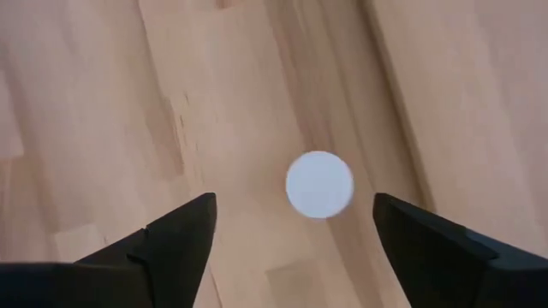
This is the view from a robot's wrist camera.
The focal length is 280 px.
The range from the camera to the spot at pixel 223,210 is 25.2 cm.
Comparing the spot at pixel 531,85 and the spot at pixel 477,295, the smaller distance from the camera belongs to the spot at pixel 477,295.
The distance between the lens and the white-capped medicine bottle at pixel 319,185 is 18.2 cm.
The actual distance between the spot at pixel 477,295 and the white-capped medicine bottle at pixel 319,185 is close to 12.3 cm.
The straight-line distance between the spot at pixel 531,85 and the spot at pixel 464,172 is 8.2 cm.
